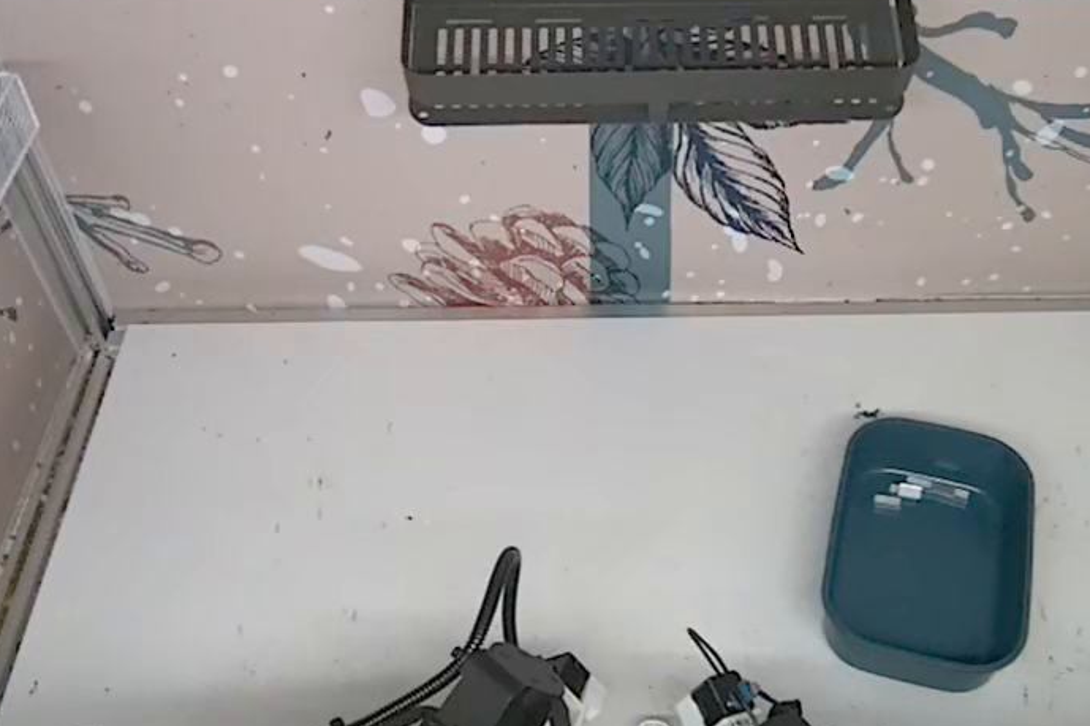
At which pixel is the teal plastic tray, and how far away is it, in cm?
(929, 527), 106.0 cm
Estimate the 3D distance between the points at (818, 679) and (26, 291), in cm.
86.1
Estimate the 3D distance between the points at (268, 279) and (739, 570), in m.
0.606
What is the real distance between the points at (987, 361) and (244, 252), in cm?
79.2
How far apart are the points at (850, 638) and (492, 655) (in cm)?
33.3
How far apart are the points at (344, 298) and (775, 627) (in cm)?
59.8
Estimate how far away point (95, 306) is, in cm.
125.3
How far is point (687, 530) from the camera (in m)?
1.061
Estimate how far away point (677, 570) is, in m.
1.026
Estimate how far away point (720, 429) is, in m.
1.134
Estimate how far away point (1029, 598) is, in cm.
93.8
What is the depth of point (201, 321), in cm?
126.4
